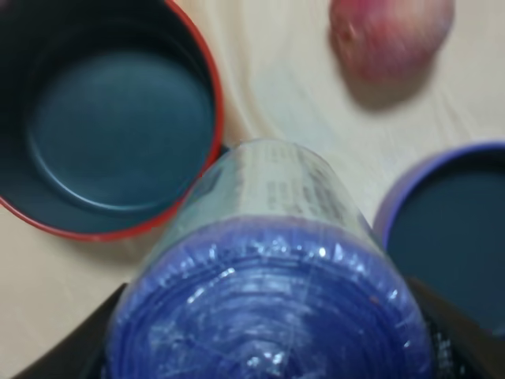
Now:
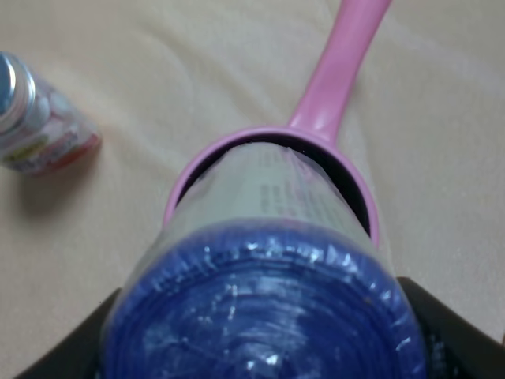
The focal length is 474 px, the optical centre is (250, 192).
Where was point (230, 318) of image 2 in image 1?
moved
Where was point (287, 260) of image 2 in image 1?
moved
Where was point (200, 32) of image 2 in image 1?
out of view
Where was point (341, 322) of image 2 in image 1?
on the gripper
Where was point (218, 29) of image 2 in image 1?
out of view
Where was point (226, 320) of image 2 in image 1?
moved
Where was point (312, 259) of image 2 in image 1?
moved
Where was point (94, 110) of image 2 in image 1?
out of view
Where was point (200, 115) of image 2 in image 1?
out of view
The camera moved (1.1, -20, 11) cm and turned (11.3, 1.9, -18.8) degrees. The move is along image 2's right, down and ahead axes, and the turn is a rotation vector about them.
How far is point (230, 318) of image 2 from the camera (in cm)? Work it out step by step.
Same point in image 1: it moved, so can't triangulate
Depth: about 7.4 cm
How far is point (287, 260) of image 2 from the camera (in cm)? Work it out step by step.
Same point in image 1: it moved, so can't triangulate
Depth: about 7.4 cm
